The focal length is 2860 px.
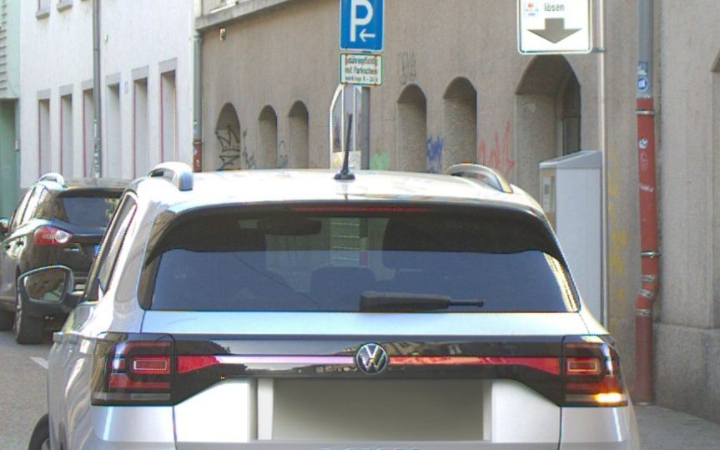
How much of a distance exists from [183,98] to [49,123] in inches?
481

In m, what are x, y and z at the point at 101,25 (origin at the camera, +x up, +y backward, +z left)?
(3.22, -46.28, 4.20)

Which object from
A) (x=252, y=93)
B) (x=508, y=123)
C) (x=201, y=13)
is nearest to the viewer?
(x=508, y=123)

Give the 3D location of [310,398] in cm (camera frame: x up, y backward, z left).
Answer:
(-48, -803, 14)

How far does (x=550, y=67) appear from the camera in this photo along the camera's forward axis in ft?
72.7

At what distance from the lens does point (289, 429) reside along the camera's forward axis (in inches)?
315

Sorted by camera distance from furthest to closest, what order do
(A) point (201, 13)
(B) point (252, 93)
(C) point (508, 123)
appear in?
(A) point (201, 13) > (B) point (252, 93) > (C) point (508, 123)

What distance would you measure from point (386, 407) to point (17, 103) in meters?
47.8

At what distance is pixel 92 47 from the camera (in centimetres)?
4720

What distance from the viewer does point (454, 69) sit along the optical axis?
25091mm

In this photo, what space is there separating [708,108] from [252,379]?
1097cm

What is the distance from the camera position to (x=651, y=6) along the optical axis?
19.6 m

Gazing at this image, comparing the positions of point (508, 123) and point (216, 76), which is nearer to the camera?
point (508, 123)

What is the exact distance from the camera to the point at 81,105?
48.1m

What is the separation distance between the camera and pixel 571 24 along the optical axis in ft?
63.7

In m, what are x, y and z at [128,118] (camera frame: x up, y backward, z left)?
(1.63, -43.76, 3.54)

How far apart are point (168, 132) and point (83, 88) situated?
690cm

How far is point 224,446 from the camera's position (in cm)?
798

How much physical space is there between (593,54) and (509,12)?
3.97m

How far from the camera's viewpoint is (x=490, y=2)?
2381cm

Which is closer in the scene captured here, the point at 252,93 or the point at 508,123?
the point at 508,123

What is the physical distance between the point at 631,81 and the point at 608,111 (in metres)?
0.82
